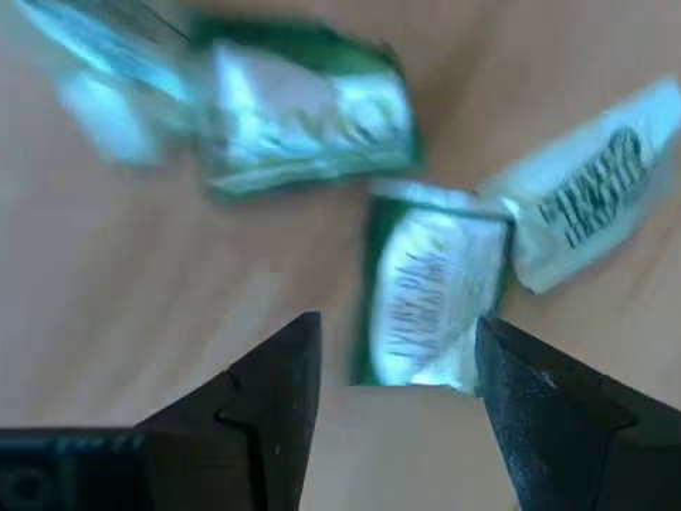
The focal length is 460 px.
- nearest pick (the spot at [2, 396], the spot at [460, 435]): the spot at [2, 396]
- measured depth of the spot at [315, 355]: 9.1cm
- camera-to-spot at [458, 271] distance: 11.9cm
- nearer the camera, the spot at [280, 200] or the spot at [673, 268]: the spot at [280, 200]
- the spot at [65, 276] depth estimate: 10.6cm
